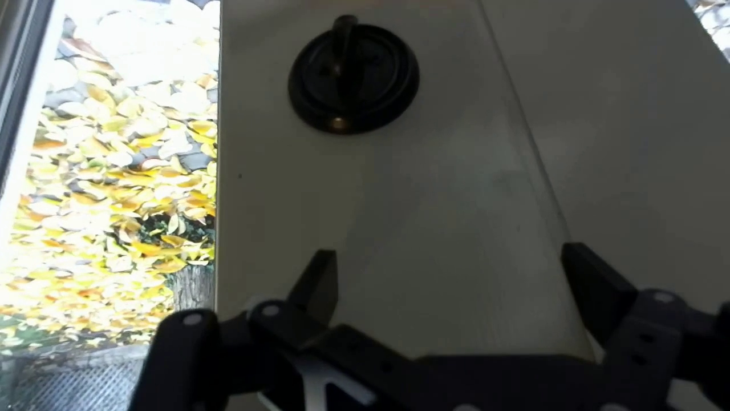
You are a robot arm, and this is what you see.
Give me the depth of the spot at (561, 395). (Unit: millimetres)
83 mm.
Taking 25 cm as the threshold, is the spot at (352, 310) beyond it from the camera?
No.
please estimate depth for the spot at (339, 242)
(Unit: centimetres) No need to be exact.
18 cm.
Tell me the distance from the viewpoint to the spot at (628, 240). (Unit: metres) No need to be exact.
0.17 m.
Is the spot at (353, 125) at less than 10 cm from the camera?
No.
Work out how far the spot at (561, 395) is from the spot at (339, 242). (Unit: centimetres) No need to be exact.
11 cm.
